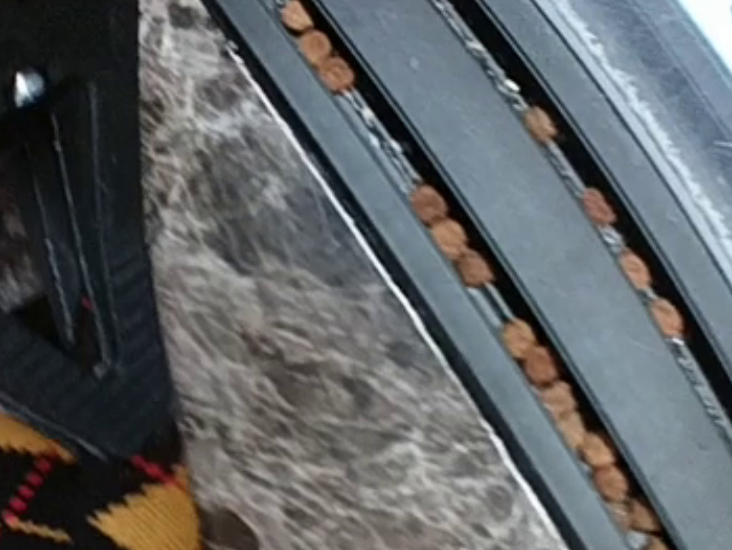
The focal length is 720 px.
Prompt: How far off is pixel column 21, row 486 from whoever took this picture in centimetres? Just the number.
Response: 12.7

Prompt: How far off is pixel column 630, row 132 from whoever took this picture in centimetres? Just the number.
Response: 14.4

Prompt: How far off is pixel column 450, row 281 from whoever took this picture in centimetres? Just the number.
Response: 14.1

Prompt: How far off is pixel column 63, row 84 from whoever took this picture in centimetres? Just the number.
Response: 10.1

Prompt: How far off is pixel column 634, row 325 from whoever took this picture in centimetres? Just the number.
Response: 14.0

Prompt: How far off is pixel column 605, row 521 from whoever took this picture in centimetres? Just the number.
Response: 13.4

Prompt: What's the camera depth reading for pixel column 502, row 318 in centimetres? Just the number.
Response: 14.4

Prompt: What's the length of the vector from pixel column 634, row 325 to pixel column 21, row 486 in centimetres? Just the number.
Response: 12.8

